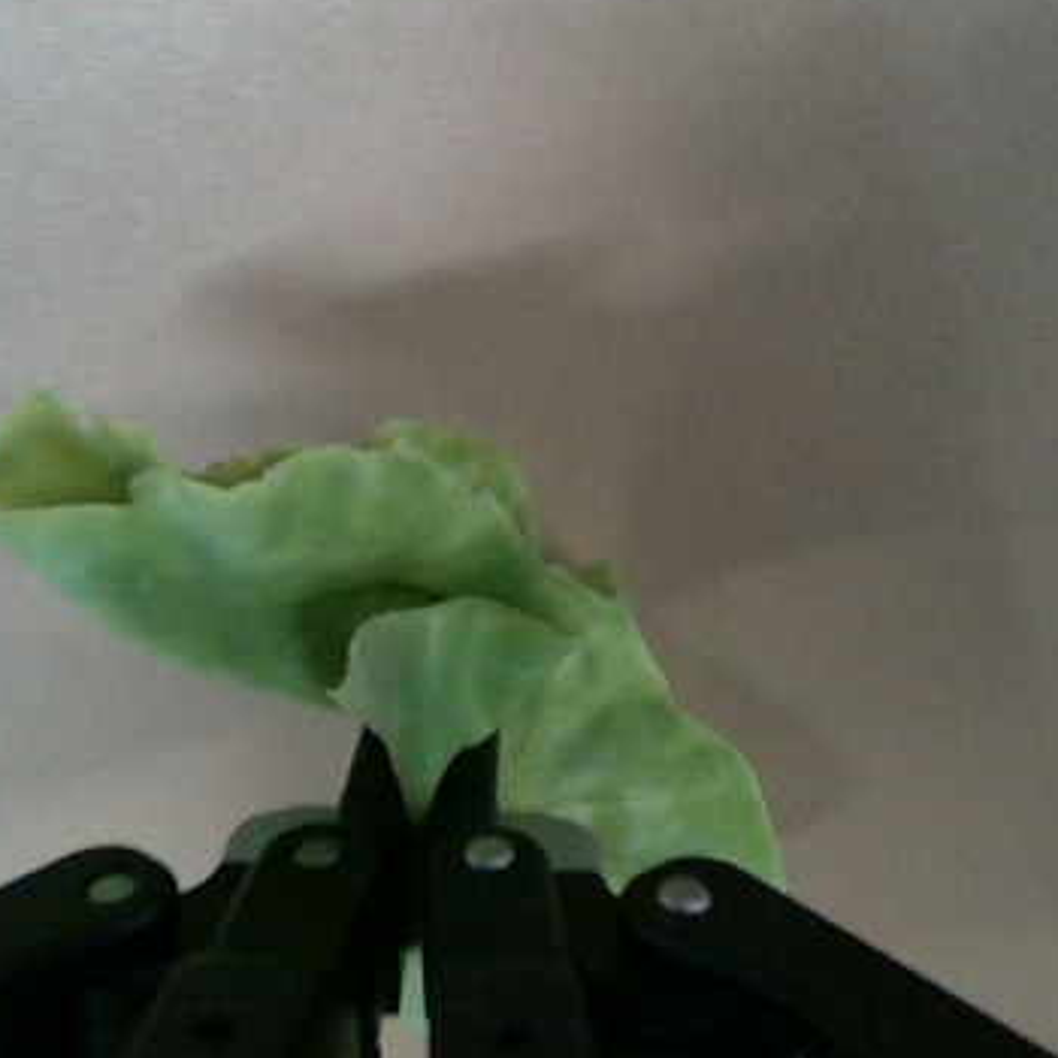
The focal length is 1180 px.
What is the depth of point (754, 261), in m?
0.173
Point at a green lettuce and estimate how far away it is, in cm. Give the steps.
Pixel: (379, 581)
Endpoints: (350, 711), (506, 460)
Apparent span = √((506 - 350)² + (711 - 460)²) = 296 px
True span ≈ 3.4 cm
Depth = focal length · true span / apparent span = 1180 · 3.4 / 296 = 13.6 cm
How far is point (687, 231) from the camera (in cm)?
17.2
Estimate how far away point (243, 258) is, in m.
0.174
